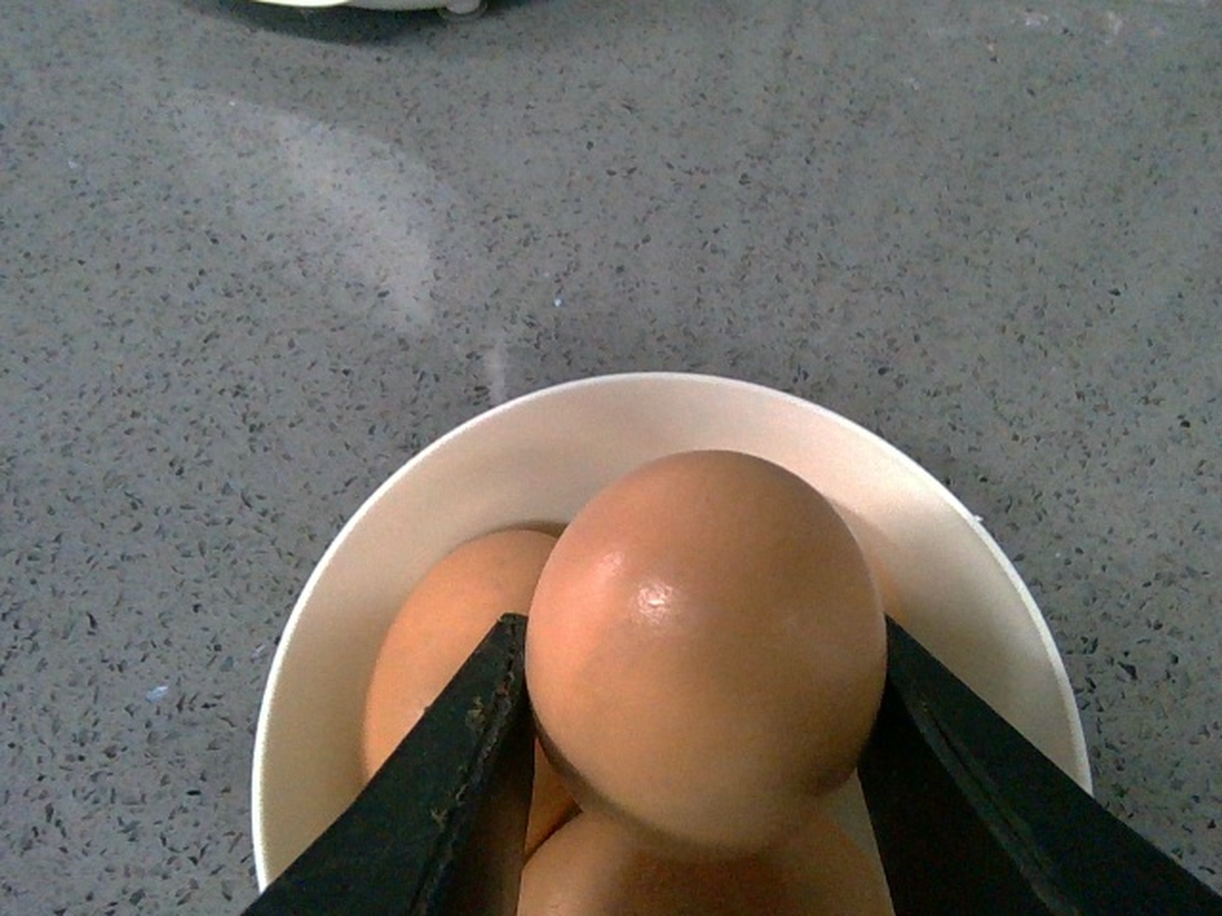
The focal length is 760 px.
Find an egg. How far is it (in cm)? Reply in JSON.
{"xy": [707, 640], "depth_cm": 7.4}
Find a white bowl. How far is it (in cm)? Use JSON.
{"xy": [527, 462], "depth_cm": 13.5}
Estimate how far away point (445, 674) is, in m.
0.12
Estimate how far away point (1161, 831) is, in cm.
13.9
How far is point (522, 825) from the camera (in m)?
0.09
